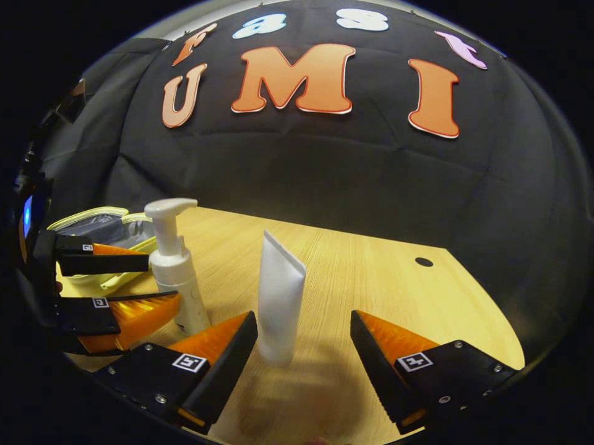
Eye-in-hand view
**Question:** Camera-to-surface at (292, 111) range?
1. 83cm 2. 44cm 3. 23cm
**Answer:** 2. 44cm

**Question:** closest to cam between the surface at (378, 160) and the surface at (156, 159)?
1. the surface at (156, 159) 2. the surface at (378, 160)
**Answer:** 2. the surface at (378, 160)

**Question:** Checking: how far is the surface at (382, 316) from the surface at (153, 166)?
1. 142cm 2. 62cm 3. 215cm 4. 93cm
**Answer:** 4. 93cm

